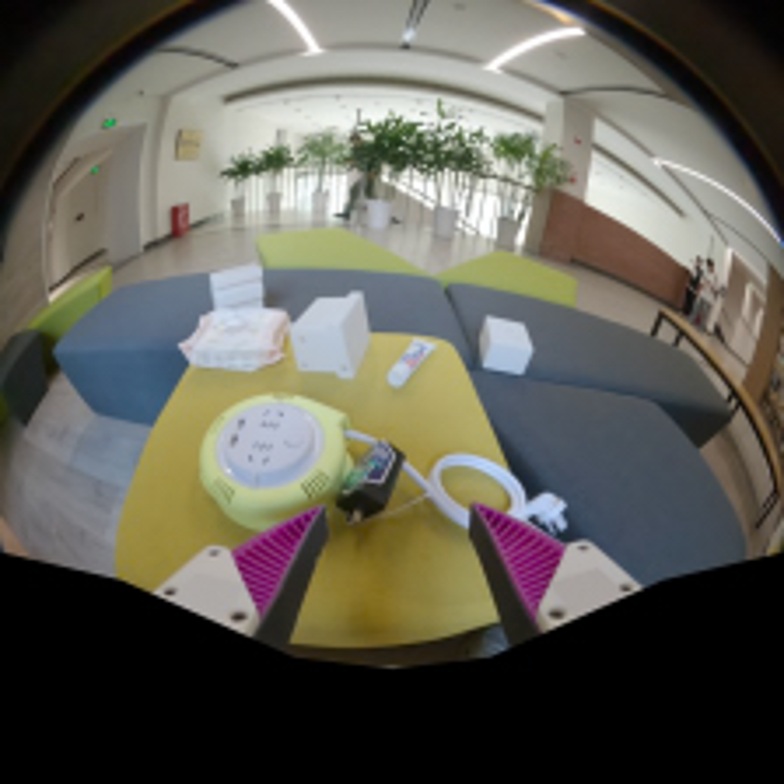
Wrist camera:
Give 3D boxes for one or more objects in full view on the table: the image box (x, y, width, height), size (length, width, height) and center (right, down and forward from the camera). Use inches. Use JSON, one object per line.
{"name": "black power adapter", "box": [336, 441, 70, 81], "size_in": [2.5, 1.5, 1.9], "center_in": [-0.7, 3.1, 9.8]}

